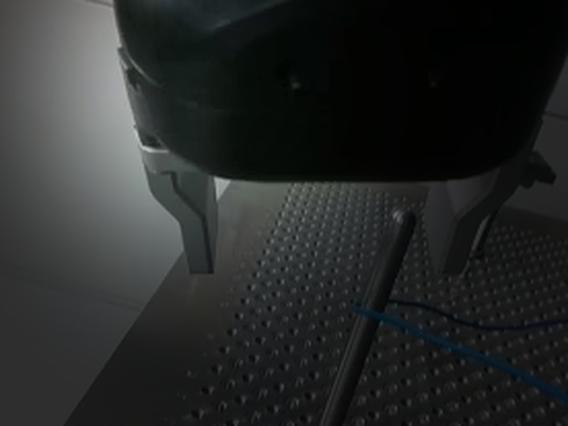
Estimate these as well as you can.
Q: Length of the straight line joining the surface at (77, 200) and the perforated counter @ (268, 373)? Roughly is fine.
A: 1.10 metres.
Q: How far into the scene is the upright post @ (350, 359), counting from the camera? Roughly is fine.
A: 0.30 metres.
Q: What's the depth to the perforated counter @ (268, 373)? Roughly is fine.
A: 0.39 metres.
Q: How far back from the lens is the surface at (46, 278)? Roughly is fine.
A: 1.50 metres.
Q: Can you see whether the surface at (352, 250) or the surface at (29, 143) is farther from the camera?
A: The surface at (29, 143).
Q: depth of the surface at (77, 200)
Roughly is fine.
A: 1.39 metres.
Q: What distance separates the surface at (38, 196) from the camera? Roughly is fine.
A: 1.40 metres.
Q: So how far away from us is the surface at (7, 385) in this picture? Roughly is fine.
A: 1.19 metres.
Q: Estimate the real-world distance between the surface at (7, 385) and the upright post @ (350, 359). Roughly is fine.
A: 1.09 metres.
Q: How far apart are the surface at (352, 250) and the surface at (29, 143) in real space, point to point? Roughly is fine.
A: 1.01 metres.
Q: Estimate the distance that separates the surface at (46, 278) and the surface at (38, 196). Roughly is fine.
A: 0.22 metres.
